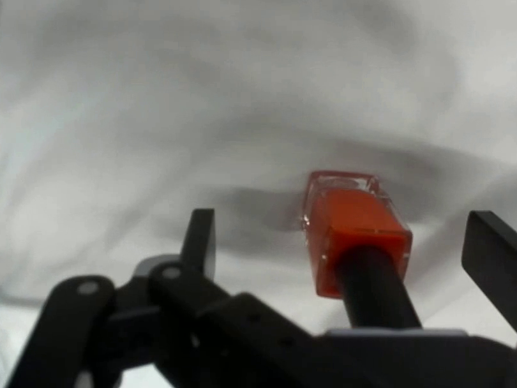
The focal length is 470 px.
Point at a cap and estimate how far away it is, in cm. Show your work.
Pixel: (376, 287)
Edges: (345, 307), (402, 281)
Size in pixels = √((402 − 345)² + (307 − 281)²) = 63 px
Physical size ≈ 1.8 cm
Depth = focal length × physical size / size in pixels = 470 × 1.8 / 63 = 13.4 cm
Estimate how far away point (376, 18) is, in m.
0.154
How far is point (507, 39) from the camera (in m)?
0.157
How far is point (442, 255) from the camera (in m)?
0.189
